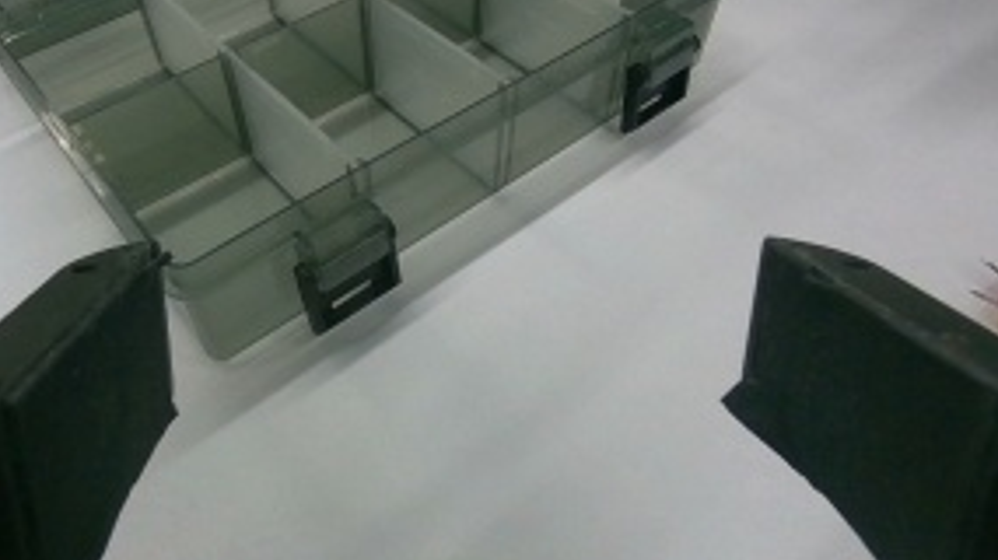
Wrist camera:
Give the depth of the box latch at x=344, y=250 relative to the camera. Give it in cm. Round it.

around 18 cm

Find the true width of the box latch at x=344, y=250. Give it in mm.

around 26 mm

